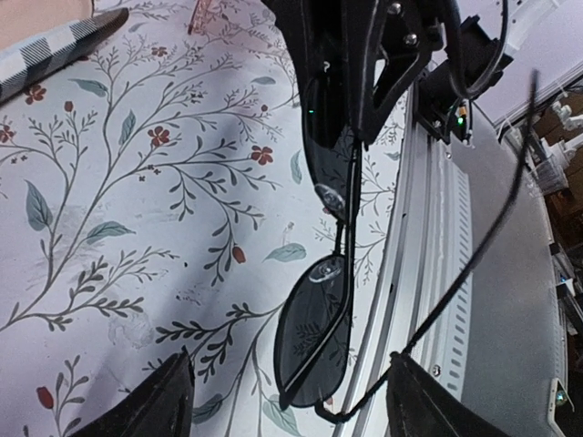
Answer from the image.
Looking at this photo, what's the depth of the surface at (340, 423) (centimetres)?
I'd say 16.1 cm.

Say which is more distant from the camera: the surface at (344, 75) or the surface at (266, 309).
The surface at (266, 309) is deeper.

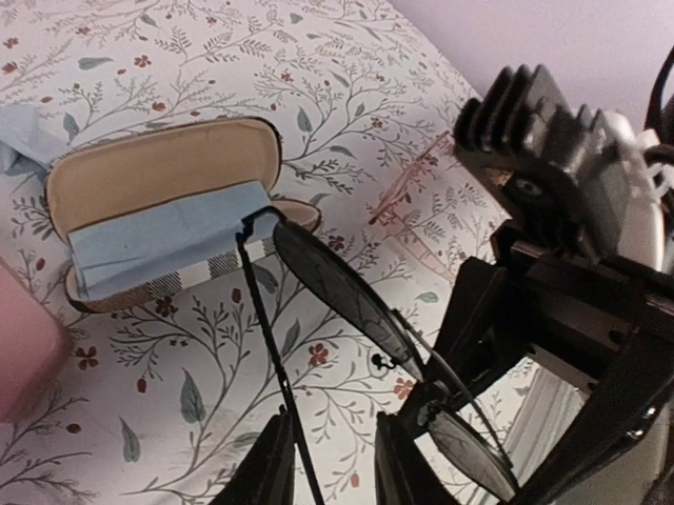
Looking at this photo, what's the depth of the surface at (441, 37) (centimetres)?
I'd say 57.0 cm.

Say which is more distant from the camera: the surface at (145, 450) or the surface at (309, 415).
The surface at (309, 415) is deeper.

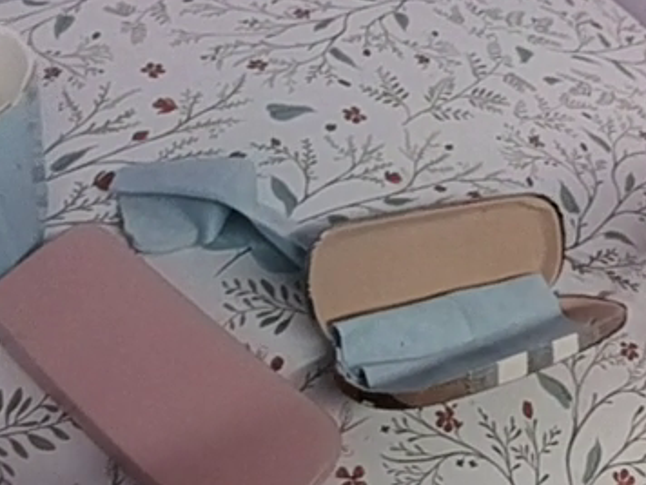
Looking at this photo, what's the depth of the surface at (98, 169) (centimetres)?
I'd say 34.2 cm.

Say which is more distant from the camera: the surface at (162, 102) or the surface at (129, 289).
The surface at (162, 102) is deeper.

